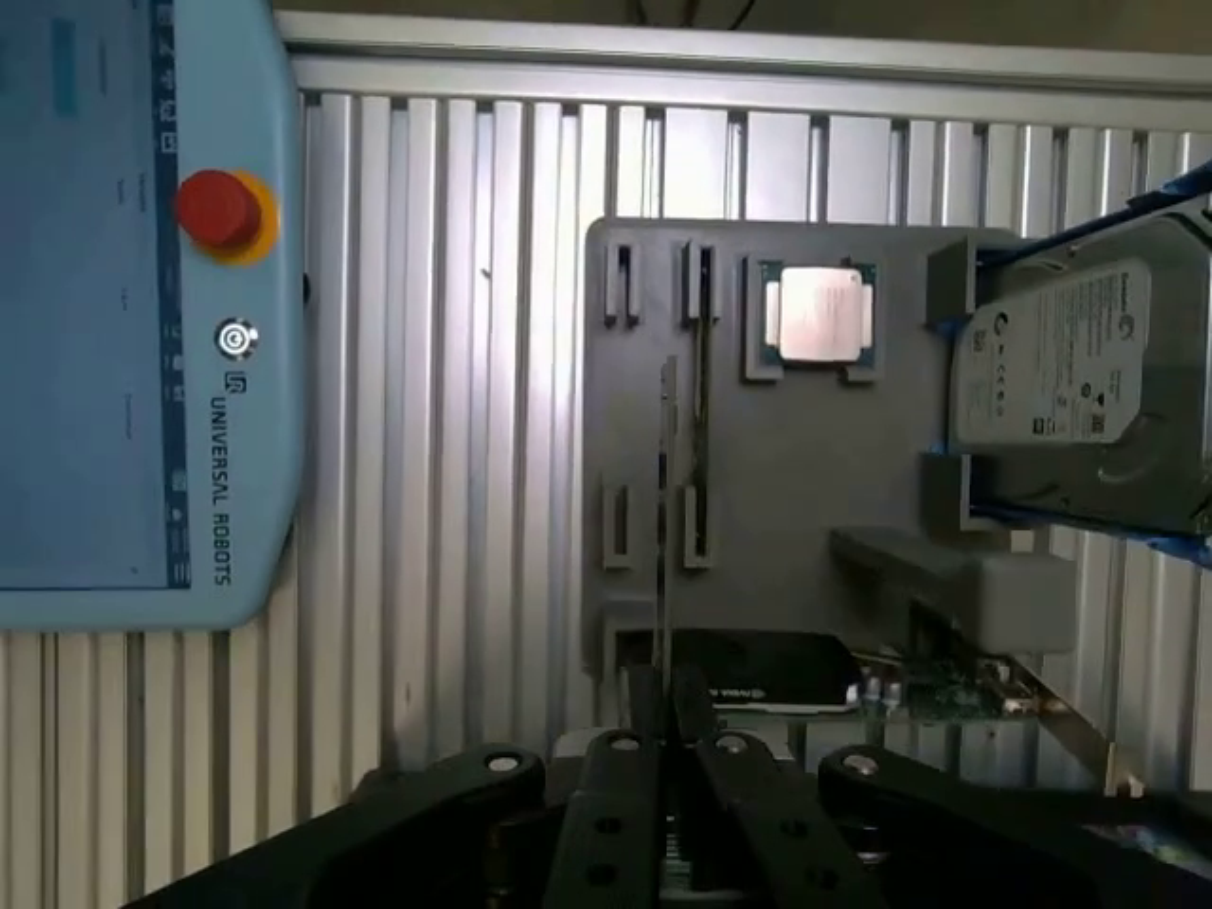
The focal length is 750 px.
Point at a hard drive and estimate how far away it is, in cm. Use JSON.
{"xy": [1076, 370], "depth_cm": 26.2}
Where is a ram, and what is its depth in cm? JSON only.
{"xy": [661, 495], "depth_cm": 34.7}
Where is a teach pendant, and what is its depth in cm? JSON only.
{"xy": [133, 303], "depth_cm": 30.9}
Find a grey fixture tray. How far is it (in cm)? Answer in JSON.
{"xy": [796, 493], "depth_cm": 35.3}
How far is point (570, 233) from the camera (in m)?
0.353
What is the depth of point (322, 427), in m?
0.350
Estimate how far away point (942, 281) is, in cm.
33.6
